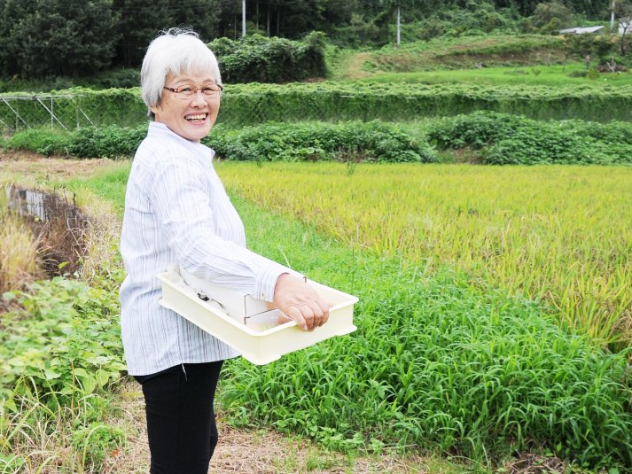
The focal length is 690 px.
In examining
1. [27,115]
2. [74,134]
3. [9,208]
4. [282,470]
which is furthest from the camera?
[27,115]

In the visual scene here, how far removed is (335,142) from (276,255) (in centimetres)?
928

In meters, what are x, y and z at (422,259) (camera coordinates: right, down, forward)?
(0.70, 0.15, 4.58)

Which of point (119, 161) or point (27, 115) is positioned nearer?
point (119, 161)

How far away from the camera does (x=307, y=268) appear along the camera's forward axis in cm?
450

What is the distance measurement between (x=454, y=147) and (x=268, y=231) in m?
10.8

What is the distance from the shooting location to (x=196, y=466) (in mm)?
1737

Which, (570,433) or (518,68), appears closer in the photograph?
(570,433)

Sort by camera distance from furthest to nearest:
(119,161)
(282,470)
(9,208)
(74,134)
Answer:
(74,134)
(119,161)
(9,208)
(282,470)

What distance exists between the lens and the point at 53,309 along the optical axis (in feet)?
9.92

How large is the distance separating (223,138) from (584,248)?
998 cm

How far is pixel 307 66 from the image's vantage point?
29381mm

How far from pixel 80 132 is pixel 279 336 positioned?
14264 millimetres

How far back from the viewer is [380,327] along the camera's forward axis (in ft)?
11.0

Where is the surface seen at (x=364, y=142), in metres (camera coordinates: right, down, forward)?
(0.97, -1.90, 13.86)

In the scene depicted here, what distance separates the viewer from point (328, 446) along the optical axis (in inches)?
111

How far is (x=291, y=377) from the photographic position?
3.16 metres

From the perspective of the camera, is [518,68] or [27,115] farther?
[518,68]

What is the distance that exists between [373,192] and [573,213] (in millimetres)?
2103

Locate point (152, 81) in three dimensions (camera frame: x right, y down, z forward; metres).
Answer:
(-0.39, -0.38, 1.65)

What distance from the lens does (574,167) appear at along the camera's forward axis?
12.5m

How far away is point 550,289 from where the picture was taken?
404cm

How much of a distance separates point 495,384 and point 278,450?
95 centimetres
